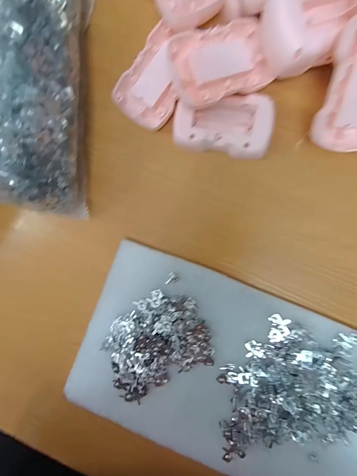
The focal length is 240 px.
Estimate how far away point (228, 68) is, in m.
0.191
